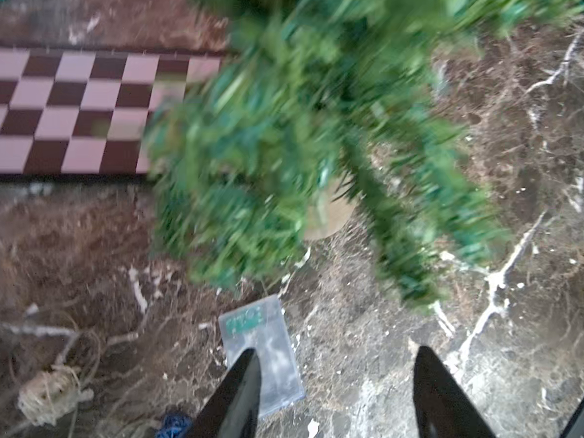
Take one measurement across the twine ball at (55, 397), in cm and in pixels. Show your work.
Physical span ≈ 3.5 cm
Edge pixels: (38, 372), (66, 414)
Span in pixels = √((66 − 38)² + (414 − 372)²) = 50 px
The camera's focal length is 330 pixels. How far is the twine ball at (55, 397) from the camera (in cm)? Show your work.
Depth = focal length × physical span / span in pixels = 330 × 3.5 / 50 = 23.1 cm
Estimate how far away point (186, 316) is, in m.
0.29
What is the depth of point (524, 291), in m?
0.33
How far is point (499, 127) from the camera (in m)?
0.40
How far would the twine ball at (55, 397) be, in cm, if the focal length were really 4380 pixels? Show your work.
Depth = focal length × physical span / span in pixels = 4380 × 3.5 / 50 = 306.6 cm
